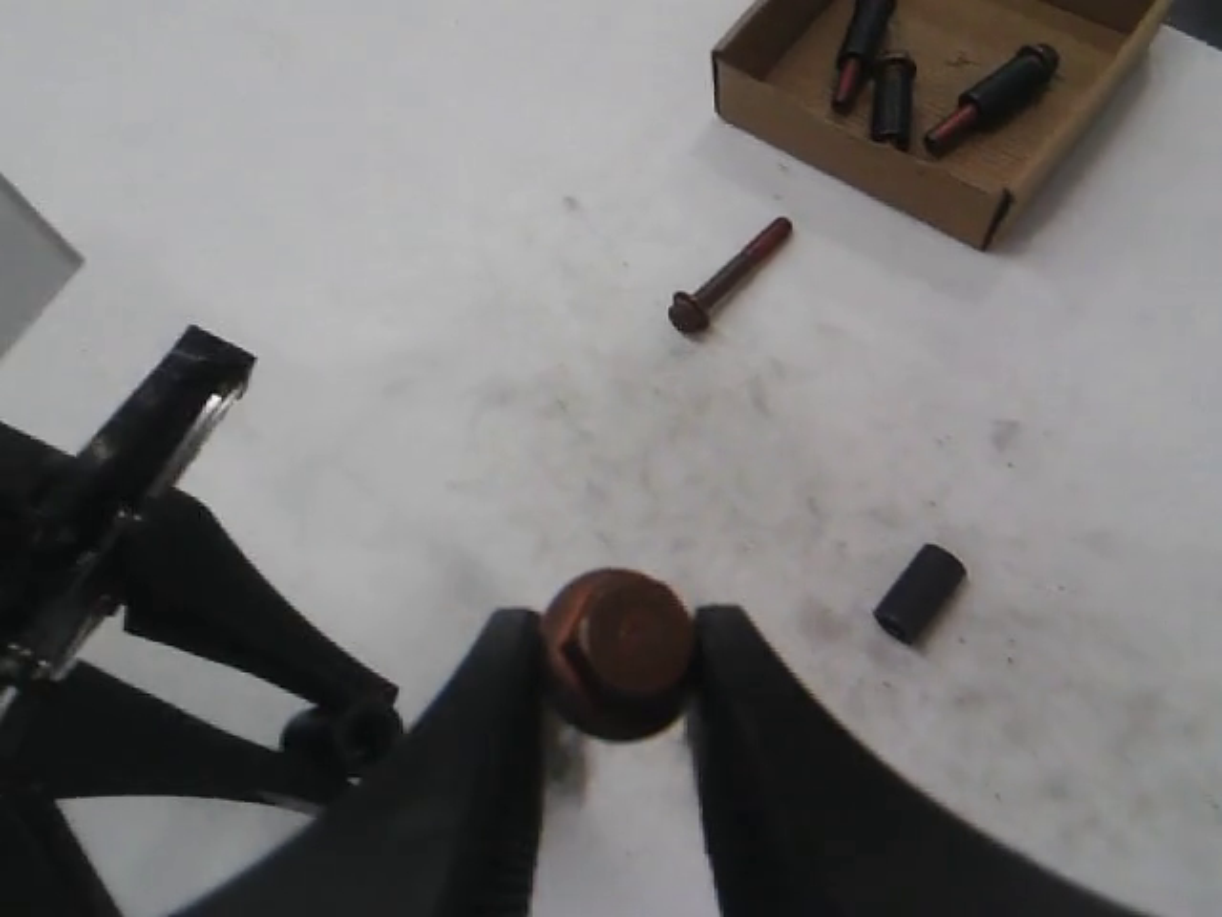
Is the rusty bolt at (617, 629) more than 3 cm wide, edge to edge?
no
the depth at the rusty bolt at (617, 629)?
0.107 m.
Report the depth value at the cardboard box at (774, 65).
Roughly 0.475 m.
